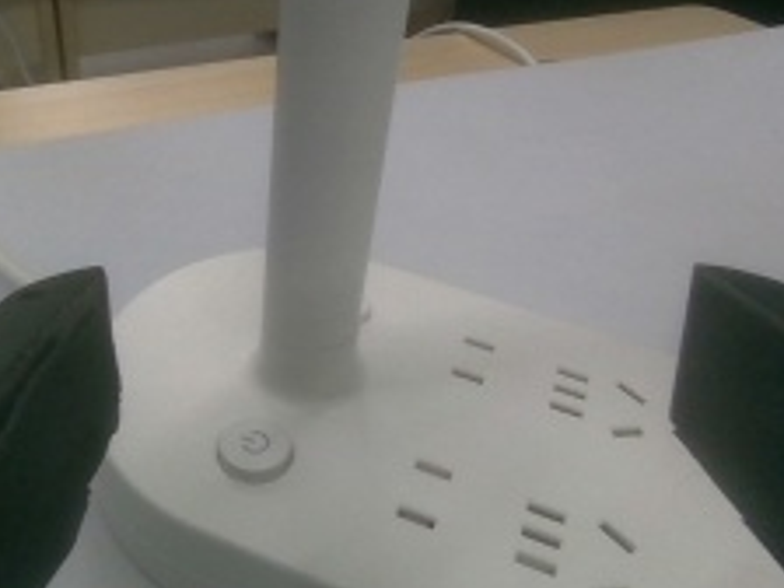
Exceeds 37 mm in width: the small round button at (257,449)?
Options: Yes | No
No
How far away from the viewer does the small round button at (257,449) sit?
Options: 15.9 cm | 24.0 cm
15.9 cm
